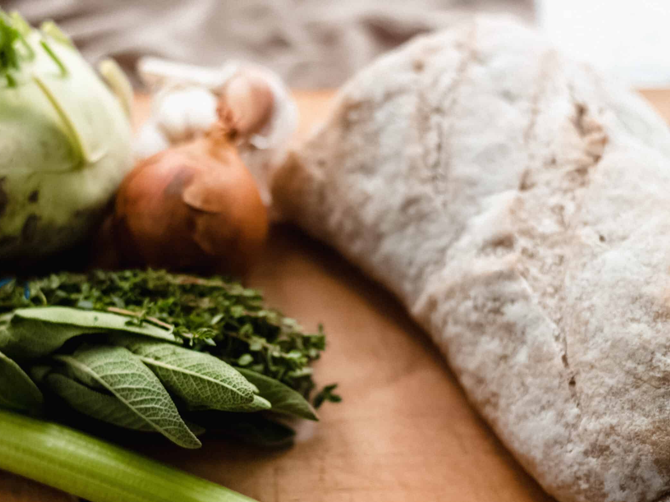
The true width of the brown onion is 57 millimetres.
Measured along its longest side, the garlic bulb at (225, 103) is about 73 millimetres.
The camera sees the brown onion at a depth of 347 millimetres.
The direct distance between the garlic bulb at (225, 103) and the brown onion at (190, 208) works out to 62 millimetres.
